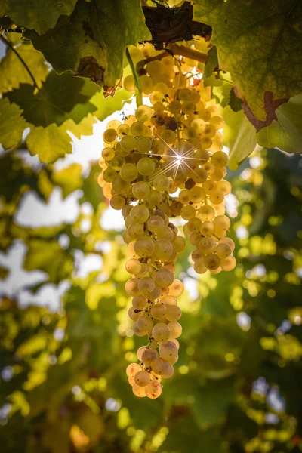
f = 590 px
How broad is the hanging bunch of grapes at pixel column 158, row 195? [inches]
About 3.5 in.
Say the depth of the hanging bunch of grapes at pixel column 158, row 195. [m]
About 0.418 m.
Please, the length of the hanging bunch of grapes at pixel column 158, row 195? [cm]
About 25.0 cm.
